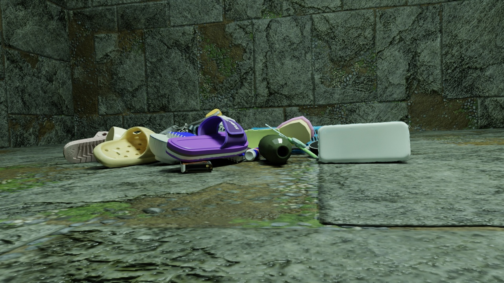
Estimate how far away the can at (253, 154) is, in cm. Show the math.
Edges: (244, 155), (260, 155)
Physical size parallel to the image plane ≈ 4.5 cm
Apparent size = 260 - 244 = 16 px
Focal length ≈ 360 px
Distance from the camera = focal length · physical size / apparent size = 360 · 4.5 / 16 = 101.2 cm
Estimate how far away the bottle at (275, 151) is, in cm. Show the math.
Edges: (258, 149), (291, 149)
Physical size parallel to the image plane ≈ 8.4 cm
Apparent size = 291 - 258 = 33 px
Distance from the camera = focal length · physical size / apparent size = 360 · 8.4 / 33 = 91.6 cm
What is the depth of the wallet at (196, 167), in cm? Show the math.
Edges: (180, 167), (212, 166)
Physical size parallel to the image plane ≈ 7.5 cm
Apparent size = √((212 - 180)² + (167 - 166)²) = 32 px
Distance from the camera = focal length · physical size / apparent size = 360 · 7.5 / 32 = 84.4 cm
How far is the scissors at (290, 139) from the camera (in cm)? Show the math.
Edges: (266, 123), (318, 158)
Physical size parallel to the image plane ≈ 16.5 cm
Apparent size = √((318 - 266)² + (158 - 123)²) = 63 px
Distance from the camera = focal length · physical size / apparent size = 360 · 16.5 / 63 = 94.3 cm
